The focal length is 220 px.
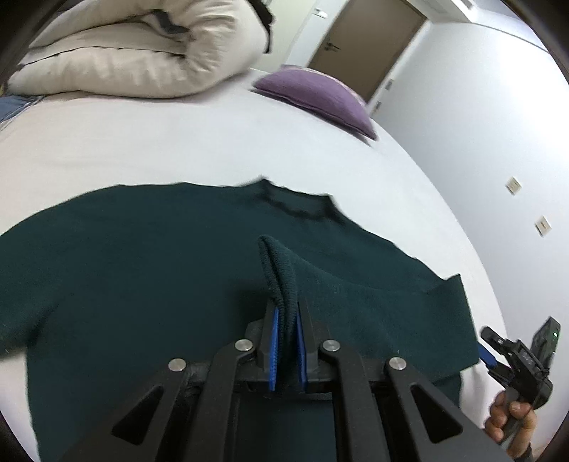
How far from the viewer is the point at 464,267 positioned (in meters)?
0.425

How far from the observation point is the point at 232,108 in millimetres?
396

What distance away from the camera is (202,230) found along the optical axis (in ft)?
0.615

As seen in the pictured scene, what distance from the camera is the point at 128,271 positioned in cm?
13.5

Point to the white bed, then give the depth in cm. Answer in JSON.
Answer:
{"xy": [177, 141], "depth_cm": 25.9}

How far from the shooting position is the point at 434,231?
17.55 inches

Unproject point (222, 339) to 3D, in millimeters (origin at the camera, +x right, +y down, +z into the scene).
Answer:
(-45, 66, 141)

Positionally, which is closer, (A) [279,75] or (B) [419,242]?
(B) [419,242]

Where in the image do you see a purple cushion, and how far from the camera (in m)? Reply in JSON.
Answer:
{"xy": [313, 95], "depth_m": 0.537}

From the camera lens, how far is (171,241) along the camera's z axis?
0.167 m

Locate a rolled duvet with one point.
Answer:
[142, 53]

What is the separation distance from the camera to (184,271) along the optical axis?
15.8 cm

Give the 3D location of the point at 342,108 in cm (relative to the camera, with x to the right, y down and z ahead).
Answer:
(17.4, -42.1, 55.3)

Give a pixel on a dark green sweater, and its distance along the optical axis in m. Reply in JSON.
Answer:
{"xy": [142, 277], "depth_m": 0.139}

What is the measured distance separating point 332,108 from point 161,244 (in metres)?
0.624

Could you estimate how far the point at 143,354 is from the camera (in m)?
0.109

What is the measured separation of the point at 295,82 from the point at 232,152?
0.438 m

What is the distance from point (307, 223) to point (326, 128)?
425mm

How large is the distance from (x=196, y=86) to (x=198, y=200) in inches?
11.41

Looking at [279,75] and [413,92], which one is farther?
[413,92]
